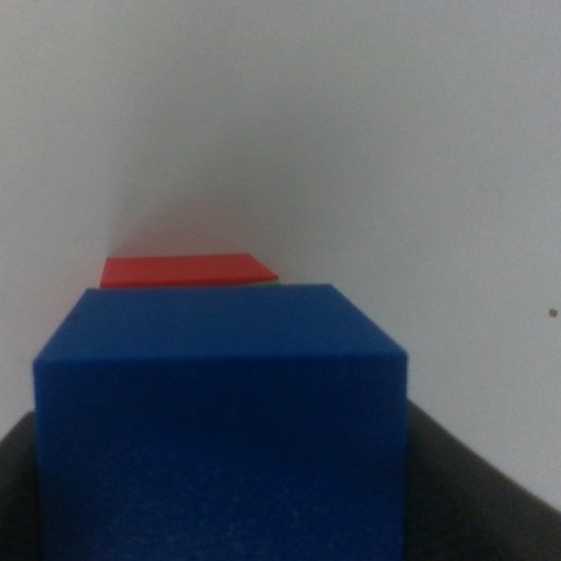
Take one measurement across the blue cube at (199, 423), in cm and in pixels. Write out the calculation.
Physical span ~ 5.2 cm
Edge pixels: (38, 423), (405, 423)
Span in pixels = 405 - 38 = 367 px
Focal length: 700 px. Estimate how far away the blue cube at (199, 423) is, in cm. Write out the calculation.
Depth = focal length * physical span / span in pixels = 700 * 5.2 / 367 = 9.9 cm
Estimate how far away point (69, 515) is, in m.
0.093
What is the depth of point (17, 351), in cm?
23.3
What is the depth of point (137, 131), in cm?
22.5
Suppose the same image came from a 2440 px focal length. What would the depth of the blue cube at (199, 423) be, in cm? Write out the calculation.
Depth = focal length * physical span / span in pixels = 2440 * 5.2 / 367 = 34.6 cm
